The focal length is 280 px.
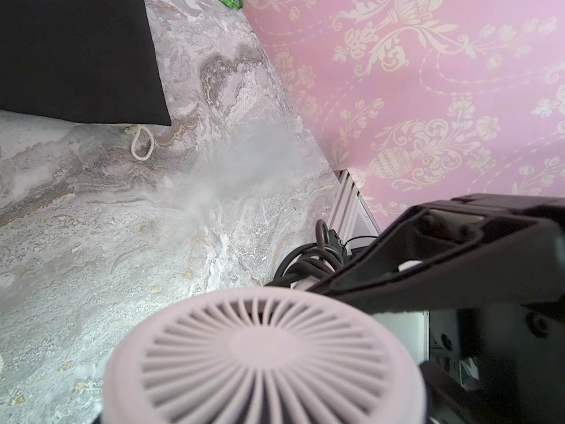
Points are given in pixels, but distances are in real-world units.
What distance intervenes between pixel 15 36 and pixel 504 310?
0.390 meters

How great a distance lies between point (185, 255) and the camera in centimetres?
34.0

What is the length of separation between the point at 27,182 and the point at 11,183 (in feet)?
0.035

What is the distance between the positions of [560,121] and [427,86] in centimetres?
24.0

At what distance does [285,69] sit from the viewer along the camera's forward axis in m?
0.679

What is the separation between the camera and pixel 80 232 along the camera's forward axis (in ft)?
0.844

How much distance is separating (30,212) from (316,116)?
621 mm

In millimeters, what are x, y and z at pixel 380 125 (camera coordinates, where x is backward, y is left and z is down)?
(-686, -226, -189)

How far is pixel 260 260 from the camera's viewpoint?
44.0 centimetres

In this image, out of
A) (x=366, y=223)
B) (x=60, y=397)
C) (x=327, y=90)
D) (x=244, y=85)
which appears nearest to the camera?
(x=60, y=397)

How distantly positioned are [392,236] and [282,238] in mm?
365

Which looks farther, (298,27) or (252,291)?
(298,27)

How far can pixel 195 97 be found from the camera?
414 mm

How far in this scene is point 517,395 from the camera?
0.117 m

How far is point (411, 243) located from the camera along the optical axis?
139 millimetres

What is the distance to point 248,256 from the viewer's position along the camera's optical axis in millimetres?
422

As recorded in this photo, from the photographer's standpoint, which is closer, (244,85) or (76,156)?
(76,156)

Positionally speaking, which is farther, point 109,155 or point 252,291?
point 109,155

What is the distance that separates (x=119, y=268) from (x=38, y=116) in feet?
0.508

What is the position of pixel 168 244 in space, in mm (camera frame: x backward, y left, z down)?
(-326, 136, 36)

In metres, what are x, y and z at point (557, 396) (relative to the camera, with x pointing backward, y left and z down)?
(-0.103, -0.091, 0.058)

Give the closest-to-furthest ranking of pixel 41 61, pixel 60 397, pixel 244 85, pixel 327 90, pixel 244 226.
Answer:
pixel 60 397
pixel 41 61
pixel 244 226
pixel 244 85
pixel 327 90

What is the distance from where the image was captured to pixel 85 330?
9.57 inches
